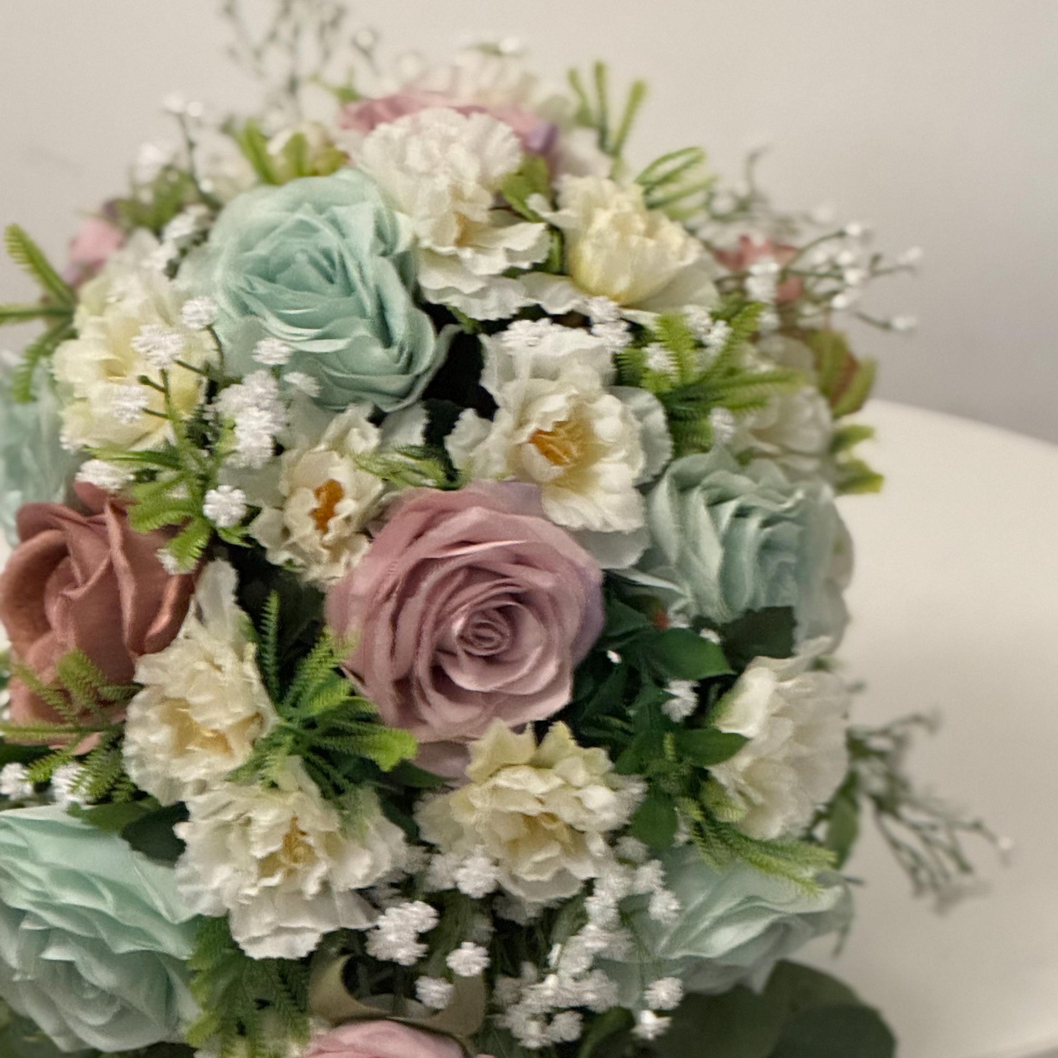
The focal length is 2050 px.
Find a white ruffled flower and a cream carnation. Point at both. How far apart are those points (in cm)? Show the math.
White ruffled flower: pixel (566, 429), depth ≈ 46.1 cm
Cream carnation: pixel (199, 699), depth ≈ 44.1 cm
Gap across the image ≈ 9.9 cm
Depth gap = 46.1 − 44.1 = 2.0 cm
Total distance = √(gap across the image² + depth gap²) = √(9.9² + 2.0²) = 10.1 cm
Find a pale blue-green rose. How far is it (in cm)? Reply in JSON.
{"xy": [322, 288], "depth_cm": 46.7}
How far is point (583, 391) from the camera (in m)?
0.46
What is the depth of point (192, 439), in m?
0.46
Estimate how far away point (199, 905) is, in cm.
44.5
